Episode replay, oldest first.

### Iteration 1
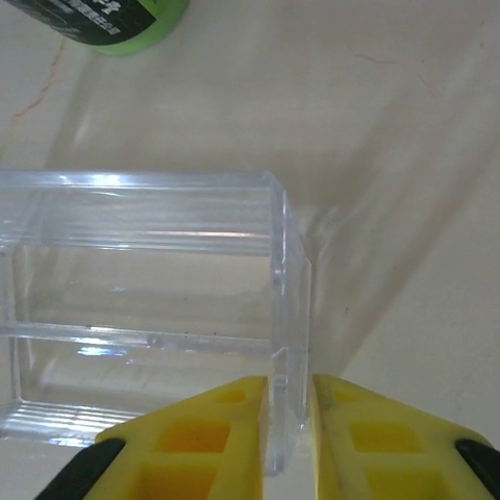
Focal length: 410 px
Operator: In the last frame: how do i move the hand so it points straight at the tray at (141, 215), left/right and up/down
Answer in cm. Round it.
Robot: Left 5 centimetres, then up 2 centimetres.

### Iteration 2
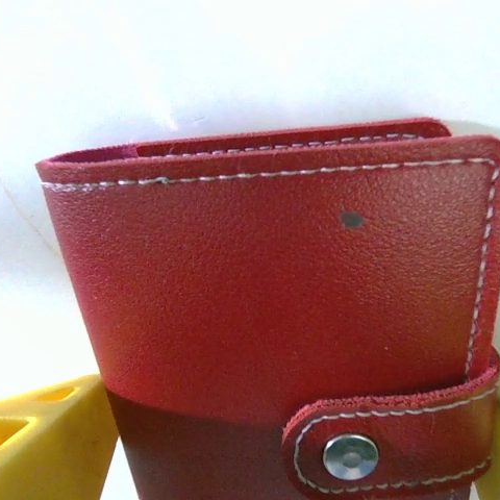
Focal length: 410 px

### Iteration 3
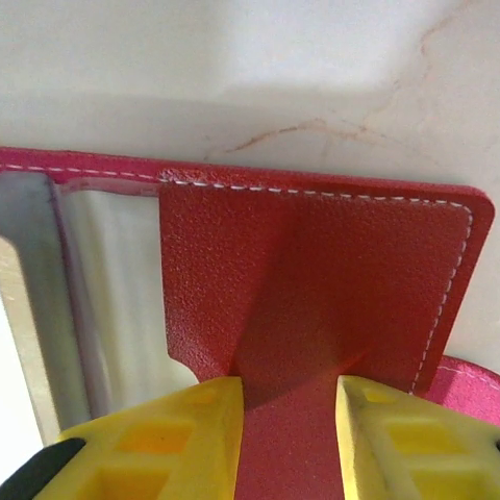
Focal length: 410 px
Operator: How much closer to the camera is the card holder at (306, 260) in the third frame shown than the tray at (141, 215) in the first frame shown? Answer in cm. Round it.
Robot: 6 centimetres.

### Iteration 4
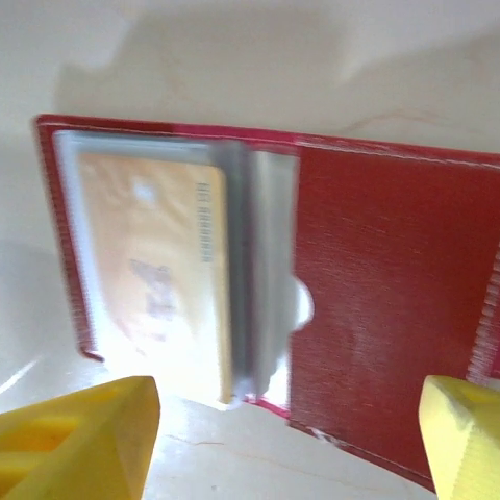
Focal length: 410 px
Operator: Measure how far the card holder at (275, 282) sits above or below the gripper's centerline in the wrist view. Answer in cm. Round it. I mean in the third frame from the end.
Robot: Up 4 centimetres.
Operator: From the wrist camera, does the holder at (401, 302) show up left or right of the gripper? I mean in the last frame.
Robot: Right.
